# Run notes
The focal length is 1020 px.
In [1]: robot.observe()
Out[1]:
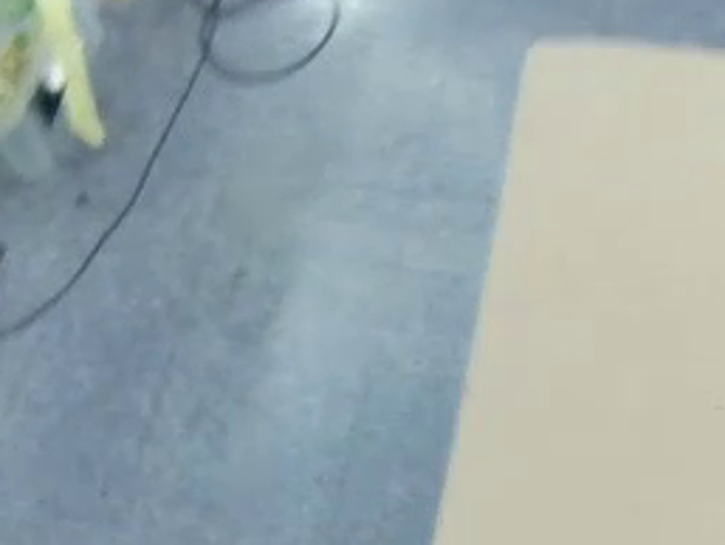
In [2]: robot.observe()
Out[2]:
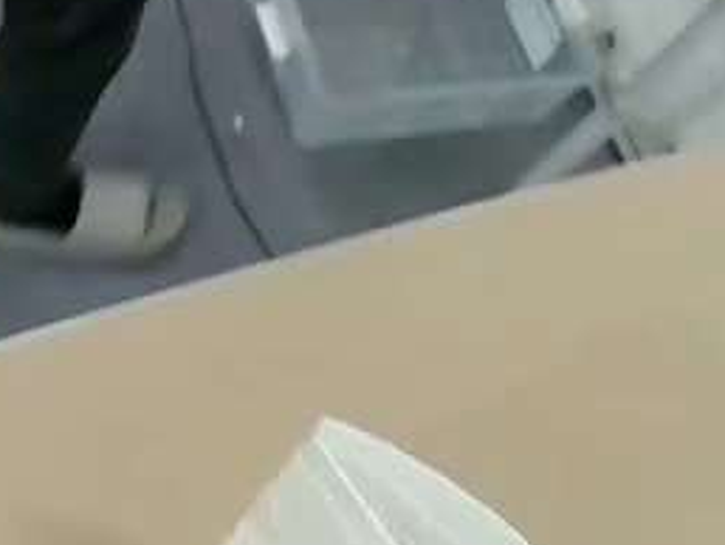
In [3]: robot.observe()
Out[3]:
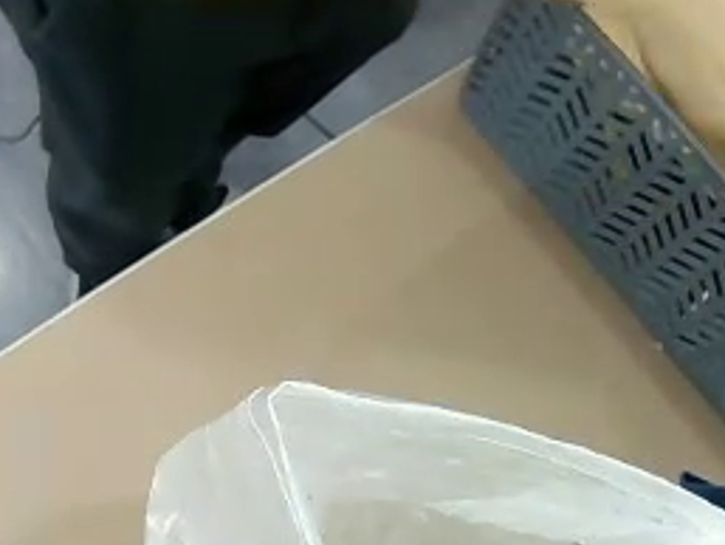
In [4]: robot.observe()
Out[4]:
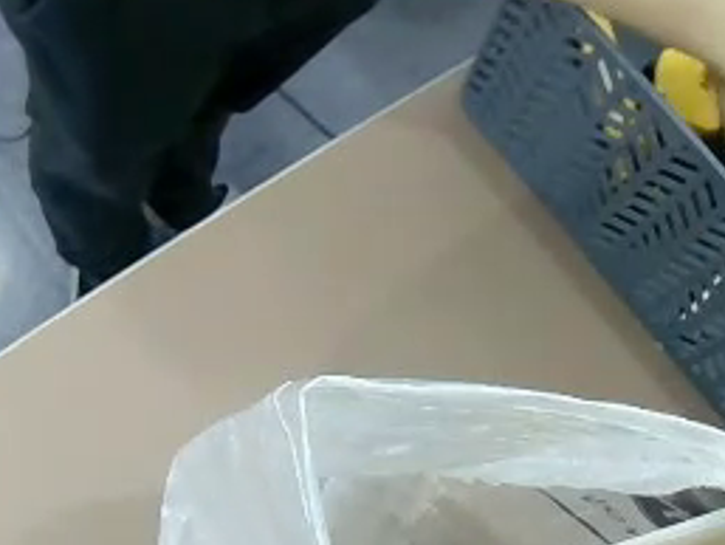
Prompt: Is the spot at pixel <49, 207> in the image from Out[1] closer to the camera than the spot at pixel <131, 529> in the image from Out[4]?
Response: no

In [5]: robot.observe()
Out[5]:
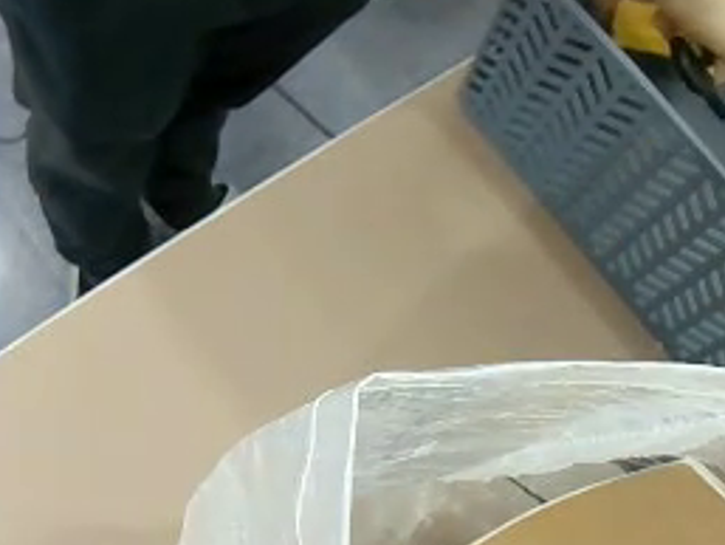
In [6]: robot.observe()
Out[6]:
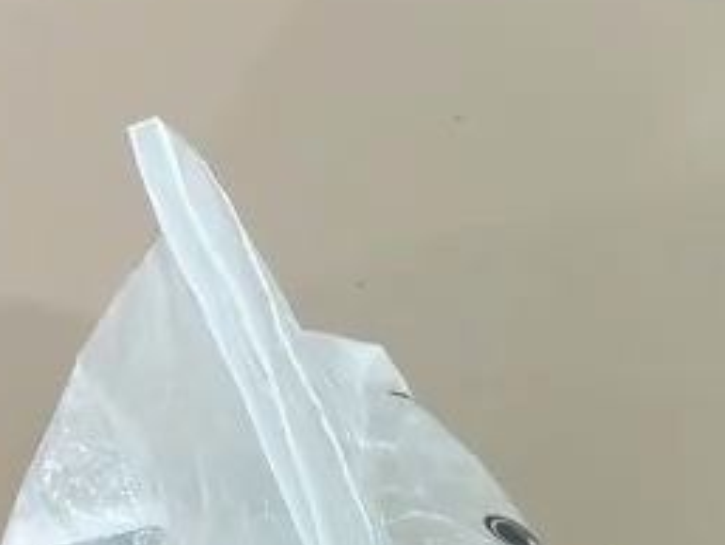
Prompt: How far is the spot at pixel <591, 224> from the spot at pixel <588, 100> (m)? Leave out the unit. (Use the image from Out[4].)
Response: 0.08

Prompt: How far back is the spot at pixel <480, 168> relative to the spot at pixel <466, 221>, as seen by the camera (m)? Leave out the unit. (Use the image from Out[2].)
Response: 1.15

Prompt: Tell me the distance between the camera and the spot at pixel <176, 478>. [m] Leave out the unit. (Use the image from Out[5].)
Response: 0.42

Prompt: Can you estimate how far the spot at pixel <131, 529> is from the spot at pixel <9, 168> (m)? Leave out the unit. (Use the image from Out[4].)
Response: 1.08

